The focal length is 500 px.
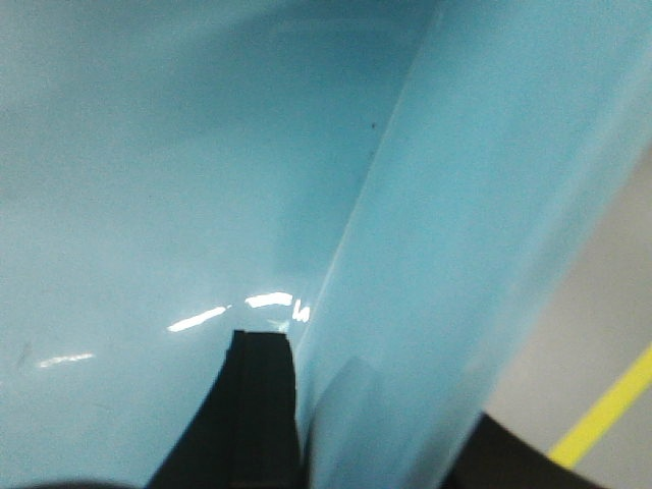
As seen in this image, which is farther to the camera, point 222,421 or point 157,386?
point 157,386

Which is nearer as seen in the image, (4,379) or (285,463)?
(285,463)

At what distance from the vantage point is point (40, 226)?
0.150 m

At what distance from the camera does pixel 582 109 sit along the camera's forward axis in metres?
0.062

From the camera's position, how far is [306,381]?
5.88 inches

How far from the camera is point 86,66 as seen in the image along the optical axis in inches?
5.26

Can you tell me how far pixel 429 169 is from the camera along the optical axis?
10.6 cm

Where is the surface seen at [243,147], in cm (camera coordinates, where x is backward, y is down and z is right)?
(-15.1, -2.4, -2.5)

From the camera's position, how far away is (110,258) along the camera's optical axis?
6.15 inches

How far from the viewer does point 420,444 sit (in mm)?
67

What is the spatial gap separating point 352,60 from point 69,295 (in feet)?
0.367

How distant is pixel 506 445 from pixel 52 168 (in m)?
0.135

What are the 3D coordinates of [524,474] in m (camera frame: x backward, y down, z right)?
(-0.069, 0.034, 0.027)

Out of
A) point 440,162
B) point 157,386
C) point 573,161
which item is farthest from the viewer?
point 157,386

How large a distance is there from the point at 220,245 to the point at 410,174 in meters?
0.069

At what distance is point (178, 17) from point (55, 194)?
0.203 ft

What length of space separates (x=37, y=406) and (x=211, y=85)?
0.120 metres

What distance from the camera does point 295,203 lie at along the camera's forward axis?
15.6 centimetres

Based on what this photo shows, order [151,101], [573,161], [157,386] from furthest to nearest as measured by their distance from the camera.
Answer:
[157,386] → [151,101] → [573,161]

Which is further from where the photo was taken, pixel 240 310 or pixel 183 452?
pixel 240 310

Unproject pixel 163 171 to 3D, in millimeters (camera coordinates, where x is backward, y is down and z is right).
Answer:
(-149, -16, -48)

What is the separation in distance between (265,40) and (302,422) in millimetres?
100

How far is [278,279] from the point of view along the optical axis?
0.166 m
